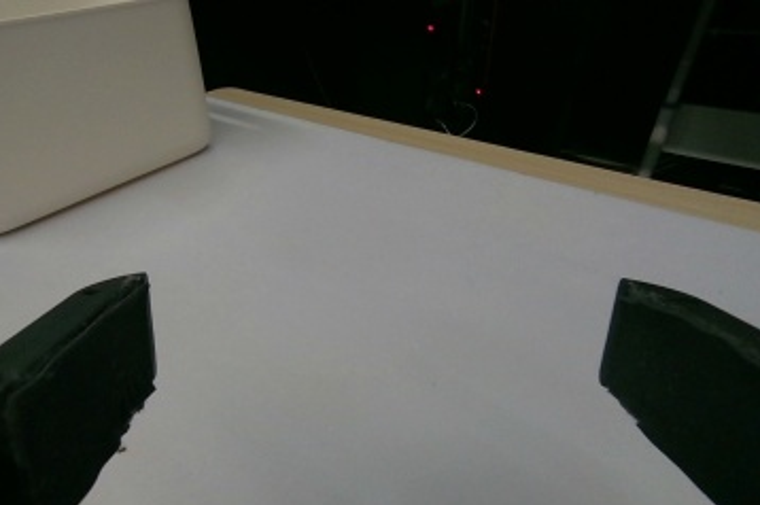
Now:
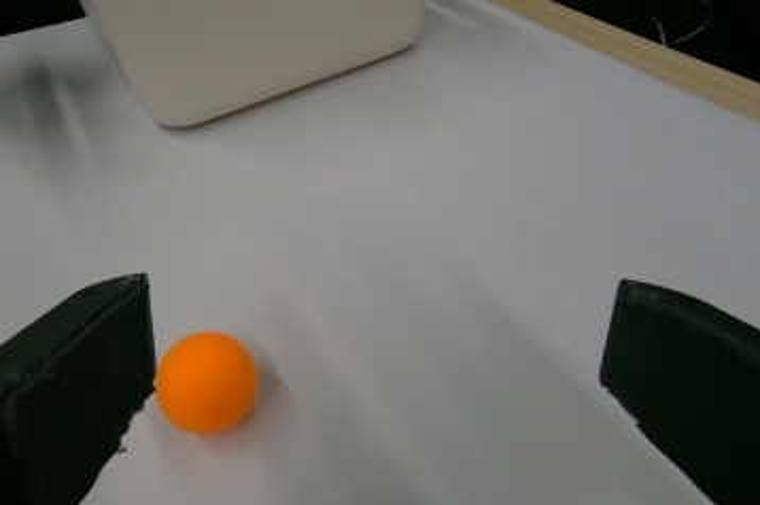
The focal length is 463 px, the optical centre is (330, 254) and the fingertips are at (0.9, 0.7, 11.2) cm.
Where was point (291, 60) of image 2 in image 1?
[93, 166]
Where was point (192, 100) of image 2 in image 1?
[0, 207]
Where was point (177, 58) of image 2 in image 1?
out of view
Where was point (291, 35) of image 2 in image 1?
[88, 145]
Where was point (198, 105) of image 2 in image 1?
[7, 211]
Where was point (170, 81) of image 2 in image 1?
out of view
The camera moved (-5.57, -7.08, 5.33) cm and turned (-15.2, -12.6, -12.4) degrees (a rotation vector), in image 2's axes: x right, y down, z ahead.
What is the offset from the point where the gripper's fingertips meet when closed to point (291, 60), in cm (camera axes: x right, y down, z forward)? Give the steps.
In image 1: (93, 166)
Lens distortion: small
With the camera's turn undone = (93, 166) rotated by (15.2, 12.6, 12.4) degrees = (231, 1)
Parallax in x = 231 − 291 = -60 px
Pixels from centre = 231 − 330 = -99 px
Depth = (focal length × move right − pixels from centre × move ahead) / parallax = (463 × (-5.57) − (-99) × 5.33) / (-60) = (-2578.91 − (-527.67)) / (-60) = -2051.24 / (-60) = 34.2 cm
Right of the camera = (x − centre x) × depth / focal length = (291 − 330) × 34.2 / 463 = -2.9 cm
Down from the camera = (y − centre y) × depth / focal length = (60 − 254) × 34.2 / 463 = -14.3 cm
From the fingertips = (right, down, depth) − fingertips = (-2.9, -14.3, 34.2) − (0.9, 0.7, 11.2) = (-3.8, -15.0, 23.0) cm
Would closing now pinch that exact spot? no
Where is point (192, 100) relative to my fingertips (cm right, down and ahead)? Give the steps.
In image 1: (0, 207)
Lens distortion: small
With the camera's turn undone = (0, 207) rotated by (15.2, 12.6, 12.4) degrees = (145, 32)
Parallax in y = 32 − 100 = -68 px
Pixels from centre = 32 − 254 = -222 px
Depth = (focal length × move down − pixels from centre × move ahead) / parallax = (463 × (-7.08) − (-222) × 5.33) / (-68) = (-3278.04 − (-1183.26)) / (-68) = -2094.78 / (-68) = 30.8 cm
Right of the camera = (x − centre x) × depth / focal length = (192 − 330) × 30.8 / 463 = -9.2 cm
Down from the camera = (y − centre y) × depth / focal length = (100 − 254) × 30.8 / 463 = -10.2 cm
From the fingertips = (right, down, depth) − fingertips = (-9.2, -10.2, 30.8) − (0.9, 0.7, 11.2) = (-10.1, -10.9, 19.6) cm
Would closing now pinch that exact spot? no
